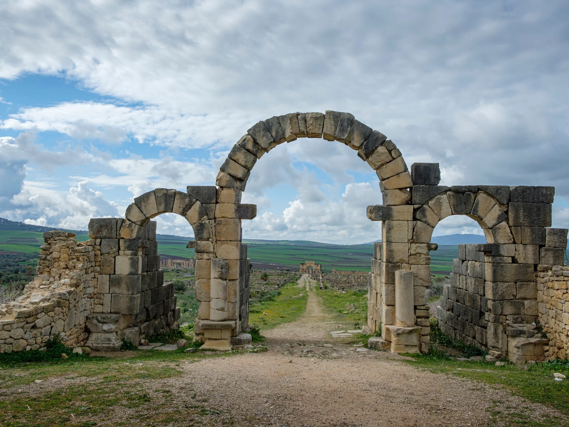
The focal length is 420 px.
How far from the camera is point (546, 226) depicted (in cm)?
1089

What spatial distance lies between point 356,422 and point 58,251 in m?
8.99

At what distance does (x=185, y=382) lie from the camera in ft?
23.6

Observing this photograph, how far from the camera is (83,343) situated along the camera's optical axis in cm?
1107

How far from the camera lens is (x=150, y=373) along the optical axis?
309 inches

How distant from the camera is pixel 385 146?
436 inches

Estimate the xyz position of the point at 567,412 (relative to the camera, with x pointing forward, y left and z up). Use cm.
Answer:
(607, -412, -289)

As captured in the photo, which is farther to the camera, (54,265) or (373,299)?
(373,299)

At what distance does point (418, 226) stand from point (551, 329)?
13.0 ft

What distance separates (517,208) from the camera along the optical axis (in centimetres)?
1090

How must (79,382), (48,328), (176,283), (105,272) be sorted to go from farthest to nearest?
1. (176,283)
2. (105,272)
3. (48,328)
4. (79,382)

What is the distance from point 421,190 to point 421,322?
3.43m

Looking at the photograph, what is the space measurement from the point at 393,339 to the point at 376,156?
4.74m

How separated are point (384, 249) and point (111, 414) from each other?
7543mm

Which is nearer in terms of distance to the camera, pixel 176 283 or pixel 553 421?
pixel 553 421

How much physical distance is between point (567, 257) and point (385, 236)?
6.20 meters

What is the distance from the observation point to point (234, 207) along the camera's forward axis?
11320 mm

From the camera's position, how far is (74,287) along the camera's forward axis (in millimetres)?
10547

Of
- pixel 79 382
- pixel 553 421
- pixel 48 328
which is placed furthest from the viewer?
pixel 48 328

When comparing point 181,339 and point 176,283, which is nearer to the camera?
point 181,339

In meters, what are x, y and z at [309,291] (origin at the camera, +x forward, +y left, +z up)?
(34.69, -2.08, -6.47)

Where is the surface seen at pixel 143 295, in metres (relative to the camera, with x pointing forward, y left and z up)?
(12.12, 4.11, -2.38)

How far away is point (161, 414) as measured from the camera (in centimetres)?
566
